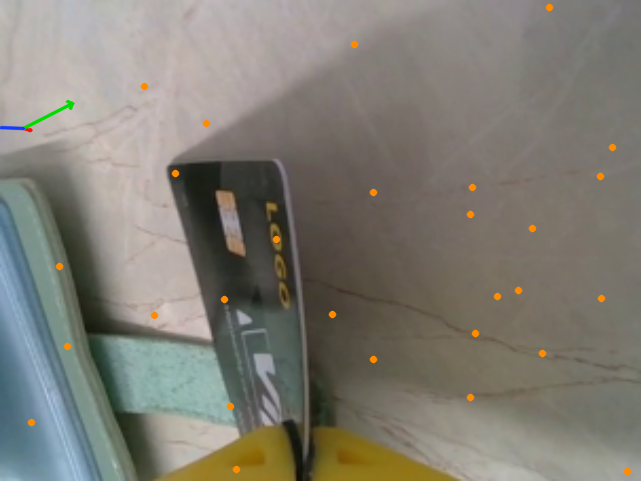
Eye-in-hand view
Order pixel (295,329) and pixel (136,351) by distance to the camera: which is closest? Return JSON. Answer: {"value": "pixel (295,329)"}
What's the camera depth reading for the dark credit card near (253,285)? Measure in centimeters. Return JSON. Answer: {"value_cm": 10.2}
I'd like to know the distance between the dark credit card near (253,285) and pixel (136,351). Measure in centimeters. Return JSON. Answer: {"value_cm": 5.1}
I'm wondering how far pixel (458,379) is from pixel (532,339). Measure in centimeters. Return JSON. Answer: {"value_cm": 1.6}
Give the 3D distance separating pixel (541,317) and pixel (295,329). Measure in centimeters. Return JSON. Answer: {"value_cm": 4.0}
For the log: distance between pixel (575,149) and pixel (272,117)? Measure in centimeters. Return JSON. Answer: {"value_cm": 4.9}
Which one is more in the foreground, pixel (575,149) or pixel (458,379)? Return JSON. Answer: {"value": "pixel (575,149)"}
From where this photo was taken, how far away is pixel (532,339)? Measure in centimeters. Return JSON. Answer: {"value_cm": 9.2}
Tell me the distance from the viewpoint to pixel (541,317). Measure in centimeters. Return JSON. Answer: {"value_cm": 9.1}
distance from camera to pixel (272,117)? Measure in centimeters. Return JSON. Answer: {"value_cm": 10.0}
